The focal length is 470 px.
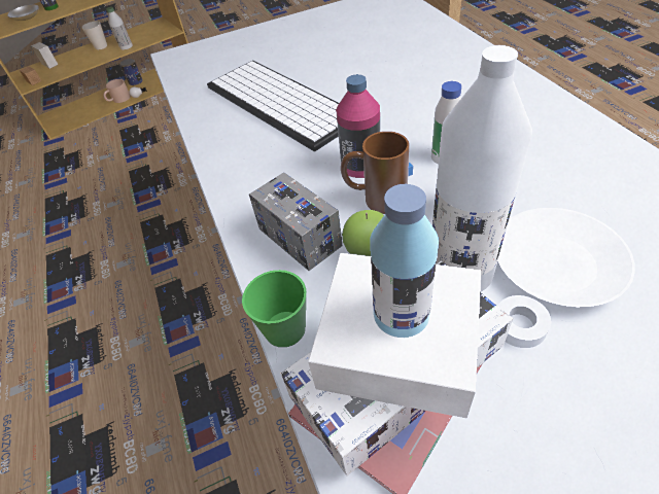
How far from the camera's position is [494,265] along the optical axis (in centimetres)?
59.5

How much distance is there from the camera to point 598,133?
0.81 m

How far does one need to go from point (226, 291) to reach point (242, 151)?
0.69 meters

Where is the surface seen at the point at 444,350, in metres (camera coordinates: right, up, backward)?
(0.104, -0.094, -0.425)

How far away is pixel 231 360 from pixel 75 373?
0.45 m

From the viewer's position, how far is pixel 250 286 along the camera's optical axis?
57.2 centimetres

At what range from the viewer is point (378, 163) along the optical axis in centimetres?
66.2

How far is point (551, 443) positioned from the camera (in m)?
0.49

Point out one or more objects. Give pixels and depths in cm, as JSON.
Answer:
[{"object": "bottle", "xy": [403, 263], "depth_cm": 35.7}, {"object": "box", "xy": [394, 361], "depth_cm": 42.2}]

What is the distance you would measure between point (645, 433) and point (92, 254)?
1634mm

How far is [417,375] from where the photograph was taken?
1.351ft

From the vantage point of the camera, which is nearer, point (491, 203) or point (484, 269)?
point (491, 203)

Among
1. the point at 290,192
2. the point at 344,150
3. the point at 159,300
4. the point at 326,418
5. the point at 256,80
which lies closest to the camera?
the point at 326,418

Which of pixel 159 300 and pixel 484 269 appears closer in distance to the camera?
pixel 484 269

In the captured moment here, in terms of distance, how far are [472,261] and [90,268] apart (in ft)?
4.66

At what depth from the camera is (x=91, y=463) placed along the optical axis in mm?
1156

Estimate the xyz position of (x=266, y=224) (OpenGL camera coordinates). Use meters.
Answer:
(-0.095, 0.033, -0.701)

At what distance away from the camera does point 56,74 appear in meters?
2.06
